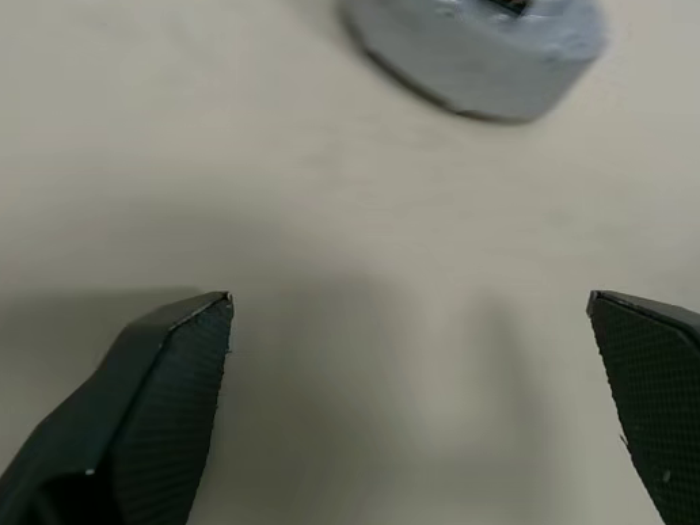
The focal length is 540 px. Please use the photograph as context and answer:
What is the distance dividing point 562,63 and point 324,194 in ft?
0.243

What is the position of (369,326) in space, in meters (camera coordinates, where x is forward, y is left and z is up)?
(0.113, -0.004, -0.013)

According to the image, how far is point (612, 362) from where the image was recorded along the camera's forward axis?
0.301 ft

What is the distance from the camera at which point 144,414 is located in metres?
0.063

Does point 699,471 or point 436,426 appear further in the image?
point 436,426

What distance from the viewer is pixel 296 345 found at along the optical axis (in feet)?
0.342

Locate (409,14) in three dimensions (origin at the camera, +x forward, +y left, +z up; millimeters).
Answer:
(136, -15, 64)

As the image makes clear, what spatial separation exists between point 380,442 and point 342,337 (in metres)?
0.022

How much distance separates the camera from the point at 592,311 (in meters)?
0.098

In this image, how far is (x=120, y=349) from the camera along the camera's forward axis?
2.79 inches

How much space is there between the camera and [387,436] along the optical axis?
10.0 centimetres

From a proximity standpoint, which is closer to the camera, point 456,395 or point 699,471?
point 699,471

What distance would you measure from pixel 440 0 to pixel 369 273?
0.070m

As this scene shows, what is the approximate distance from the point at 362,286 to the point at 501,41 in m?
0.073

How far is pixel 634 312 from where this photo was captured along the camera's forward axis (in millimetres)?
84

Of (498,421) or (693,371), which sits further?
(498,421)

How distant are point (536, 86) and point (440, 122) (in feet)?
0.092

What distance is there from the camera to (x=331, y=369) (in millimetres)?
105

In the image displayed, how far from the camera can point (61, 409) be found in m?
0.062

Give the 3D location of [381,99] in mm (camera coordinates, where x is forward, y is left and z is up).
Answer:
(147, -9, 45)

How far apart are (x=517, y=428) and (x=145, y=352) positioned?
7.4 centimetres
